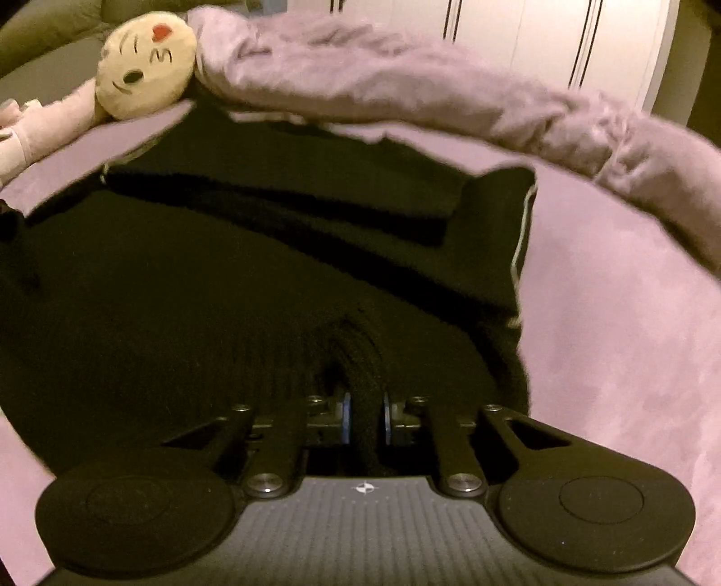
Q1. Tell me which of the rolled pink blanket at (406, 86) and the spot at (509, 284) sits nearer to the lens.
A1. spot at (509, 284)

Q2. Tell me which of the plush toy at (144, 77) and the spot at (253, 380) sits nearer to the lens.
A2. spot at (253, 380)

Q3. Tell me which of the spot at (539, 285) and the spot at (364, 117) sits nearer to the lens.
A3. spot at (539, 285)

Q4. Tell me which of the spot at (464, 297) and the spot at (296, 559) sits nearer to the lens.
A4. spot at (296, 559)

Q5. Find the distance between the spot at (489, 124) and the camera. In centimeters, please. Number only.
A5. 47.9

